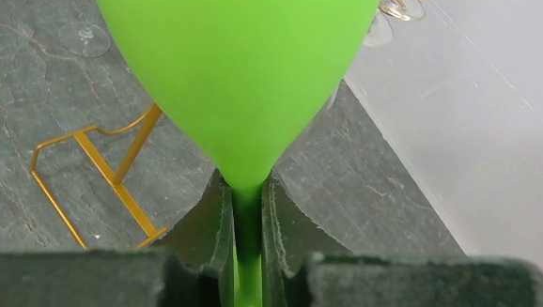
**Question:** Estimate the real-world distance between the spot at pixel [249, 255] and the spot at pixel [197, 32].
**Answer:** The distance is about 6.8cm.

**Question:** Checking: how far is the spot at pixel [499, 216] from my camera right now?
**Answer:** I'd estimate 71.1cm.

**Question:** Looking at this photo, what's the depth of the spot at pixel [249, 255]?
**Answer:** The spot at pixel [249, 255] sits about 11.8cm away.

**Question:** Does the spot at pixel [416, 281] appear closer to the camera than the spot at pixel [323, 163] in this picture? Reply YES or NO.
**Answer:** YES

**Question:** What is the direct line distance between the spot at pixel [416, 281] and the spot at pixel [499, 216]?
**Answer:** 78.1cm or so.

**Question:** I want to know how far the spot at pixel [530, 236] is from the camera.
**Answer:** Roughly 68.3cm from the viewpoint.

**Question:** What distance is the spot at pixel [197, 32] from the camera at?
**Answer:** 7.7cm, roughly.

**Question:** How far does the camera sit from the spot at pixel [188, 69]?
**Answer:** 8.4cm.

